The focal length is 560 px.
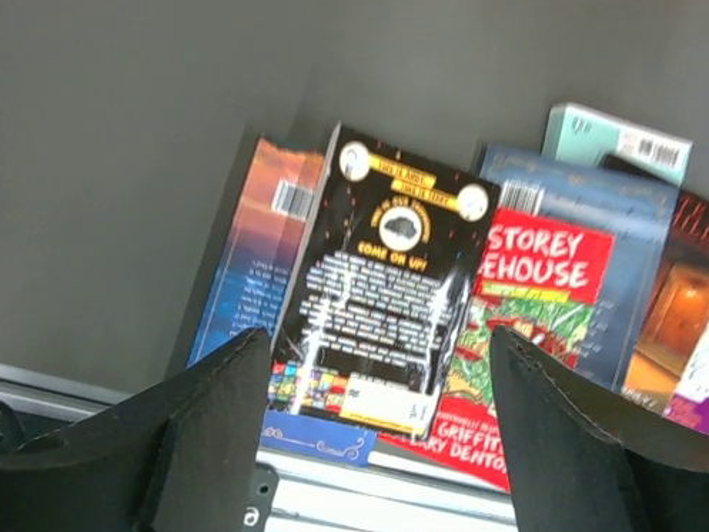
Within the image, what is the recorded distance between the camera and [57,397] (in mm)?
388

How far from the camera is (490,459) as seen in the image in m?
0.399

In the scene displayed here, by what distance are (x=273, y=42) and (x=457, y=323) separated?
0.800ft

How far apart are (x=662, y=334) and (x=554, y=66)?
23.7 cm

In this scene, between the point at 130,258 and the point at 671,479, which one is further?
the point at 130,258

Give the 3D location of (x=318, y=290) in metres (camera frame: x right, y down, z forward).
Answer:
(-0.024, 0.016, 0.378)

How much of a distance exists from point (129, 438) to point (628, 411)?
0.075 meters

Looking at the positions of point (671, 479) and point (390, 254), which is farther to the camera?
point (390, 254)

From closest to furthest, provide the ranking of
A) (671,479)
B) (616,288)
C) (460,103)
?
(671,479)
(616,288)
(460,103)

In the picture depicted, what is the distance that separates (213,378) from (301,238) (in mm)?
275

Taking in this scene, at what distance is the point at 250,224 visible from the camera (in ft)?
1.264

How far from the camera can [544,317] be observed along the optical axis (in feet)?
1.305

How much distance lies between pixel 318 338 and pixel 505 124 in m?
0.235

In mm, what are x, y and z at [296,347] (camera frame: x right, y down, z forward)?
(-39, 55, 377)

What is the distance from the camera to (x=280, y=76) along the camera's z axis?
410mm

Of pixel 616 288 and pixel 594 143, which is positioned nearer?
pixel 616 288

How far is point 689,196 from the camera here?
42.9 centimetres

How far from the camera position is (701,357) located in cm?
46.5

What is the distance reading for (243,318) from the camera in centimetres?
38.9

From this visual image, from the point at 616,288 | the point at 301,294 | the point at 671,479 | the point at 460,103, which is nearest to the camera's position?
the point at 671,479

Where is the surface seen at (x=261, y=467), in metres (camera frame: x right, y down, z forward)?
(-0.070, 0.151, 0.419)

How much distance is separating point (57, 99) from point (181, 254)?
0.426 feet

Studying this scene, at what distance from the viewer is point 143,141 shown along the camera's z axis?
390 millimetres
